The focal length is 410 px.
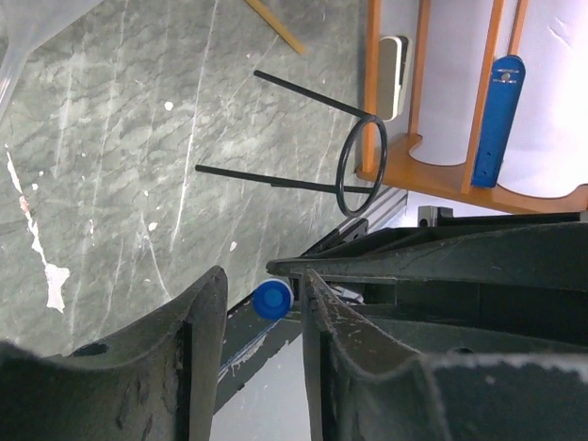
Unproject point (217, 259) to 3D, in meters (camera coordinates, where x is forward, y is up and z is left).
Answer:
(0.400, -0.039, 0.076)

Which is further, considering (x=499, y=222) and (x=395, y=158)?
(x=395, y=158)

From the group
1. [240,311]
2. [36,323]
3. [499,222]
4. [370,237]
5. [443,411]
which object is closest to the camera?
[443,411]

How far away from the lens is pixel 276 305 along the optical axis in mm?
136

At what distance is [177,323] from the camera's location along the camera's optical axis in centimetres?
8.7

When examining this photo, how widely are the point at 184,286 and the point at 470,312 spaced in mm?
266

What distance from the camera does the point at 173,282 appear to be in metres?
0.359

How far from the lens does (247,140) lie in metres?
0.390

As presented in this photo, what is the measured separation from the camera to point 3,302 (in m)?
0.242

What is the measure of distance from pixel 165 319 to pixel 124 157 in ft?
0.747

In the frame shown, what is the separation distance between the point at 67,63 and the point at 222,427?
0.426 m

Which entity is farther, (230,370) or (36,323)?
(230,370)

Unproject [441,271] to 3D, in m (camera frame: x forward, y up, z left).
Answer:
(0.155, -0.019, -0.055)

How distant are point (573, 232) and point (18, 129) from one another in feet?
0.888

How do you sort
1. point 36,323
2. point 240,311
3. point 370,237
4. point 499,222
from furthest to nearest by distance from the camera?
point 240,311 → point 36,323 → point 370,237 → point 499,222

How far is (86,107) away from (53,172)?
0.151ft

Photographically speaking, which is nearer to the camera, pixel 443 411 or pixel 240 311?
pixel 443 411

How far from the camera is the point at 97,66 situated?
253 millimetres

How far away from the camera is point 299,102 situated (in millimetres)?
443

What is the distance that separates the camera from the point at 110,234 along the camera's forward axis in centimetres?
29.3

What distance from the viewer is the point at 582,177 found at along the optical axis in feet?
2.080

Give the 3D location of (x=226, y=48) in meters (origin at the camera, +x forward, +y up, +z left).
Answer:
(0.338, 0.144, 0.057)

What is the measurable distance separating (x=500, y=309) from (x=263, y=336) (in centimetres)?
37.5
